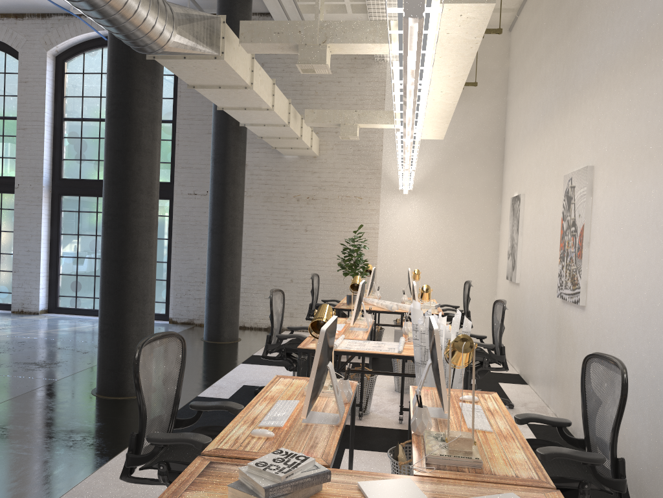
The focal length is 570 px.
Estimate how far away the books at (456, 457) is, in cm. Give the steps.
Edge pixels: (424, 446), (478, 451)
Actual size ≈ 23.0 cm
Size in pixels = √((478 − 424)² + (451 − 446)²) = 54 px
Distance = focal length × actual size / size in pixels = 570 × 23.0 / 54 = 242.8 cm
